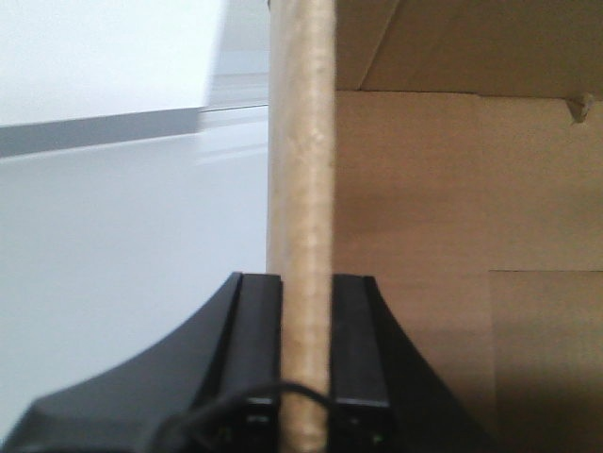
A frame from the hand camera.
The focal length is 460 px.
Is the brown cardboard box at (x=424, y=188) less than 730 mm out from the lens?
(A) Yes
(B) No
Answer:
(A) Yes
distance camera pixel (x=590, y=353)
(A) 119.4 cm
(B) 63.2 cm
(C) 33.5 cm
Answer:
(C) 33.5 cm
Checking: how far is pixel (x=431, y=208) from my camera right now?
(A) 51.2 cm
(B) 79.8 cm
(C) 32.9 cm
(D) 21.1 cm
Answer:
(C) 32.9 cm
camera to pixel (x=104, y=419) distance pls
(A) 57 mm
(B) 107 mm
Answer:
(A) 57 mm
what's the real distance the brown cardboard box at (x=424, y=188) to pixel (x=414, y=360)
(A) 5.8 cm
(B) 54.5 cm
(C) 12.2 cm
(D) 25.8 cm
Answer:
(D) 25.8 cm
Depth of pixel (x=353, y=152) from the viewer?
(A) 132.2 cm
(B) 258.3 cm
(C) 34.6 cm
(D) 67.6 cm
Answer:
(C) 34.6 cm
